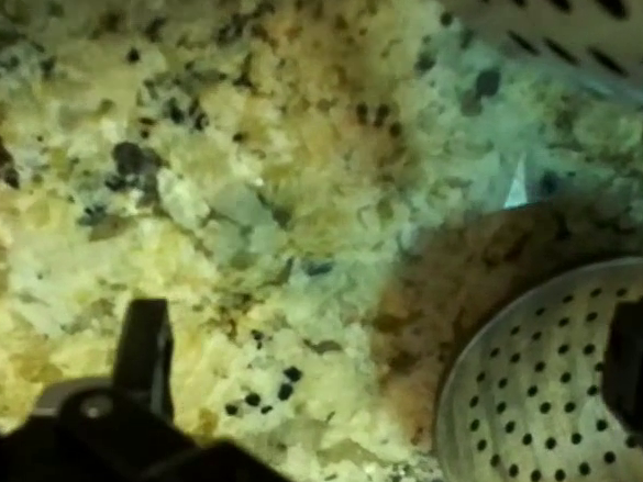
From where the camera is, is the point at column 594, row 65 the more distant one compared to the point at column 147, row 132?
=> no
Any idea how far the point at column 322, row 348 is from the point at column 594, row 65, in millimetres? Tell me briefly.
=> Approximately 100mm.
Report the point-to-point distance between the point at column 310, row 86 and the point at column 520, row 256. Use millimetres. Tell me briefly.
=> Roughly 72mm in a straight line.
